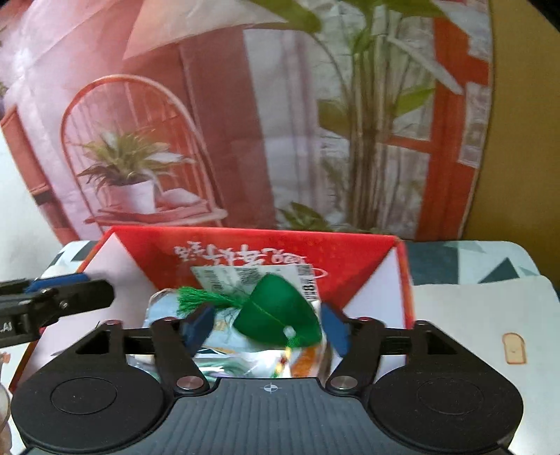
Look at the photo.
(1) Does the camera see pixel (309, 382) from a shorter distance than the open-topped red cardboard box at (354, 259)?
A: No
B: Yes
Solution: B
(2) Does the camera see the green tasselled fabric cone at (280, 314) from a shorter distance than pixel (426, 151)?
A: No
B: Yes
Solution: B
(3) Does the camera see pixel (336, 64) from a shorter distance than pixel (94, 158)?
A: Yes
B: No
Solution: A
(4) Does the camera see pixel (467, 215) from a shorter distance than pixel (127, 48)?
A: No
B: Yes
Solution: A
